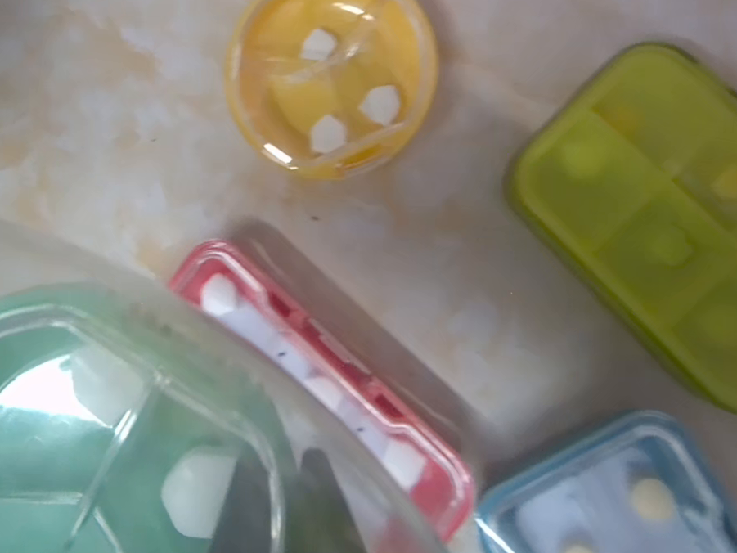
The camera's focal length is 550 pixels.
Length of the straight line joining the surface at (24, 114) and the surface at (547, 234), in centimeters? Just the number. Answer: 21.1
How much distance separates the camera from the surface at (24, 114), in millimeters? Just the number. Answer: 209
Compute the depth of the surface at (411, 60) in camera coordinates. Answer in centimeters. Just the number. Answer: 19.5
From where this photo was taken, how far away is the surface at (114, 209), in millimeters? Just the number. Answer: 208
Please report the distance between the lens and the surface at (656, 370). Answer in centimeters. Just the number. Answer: 20.8
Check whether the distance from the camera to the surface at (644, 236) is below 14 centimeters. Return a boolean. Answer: False
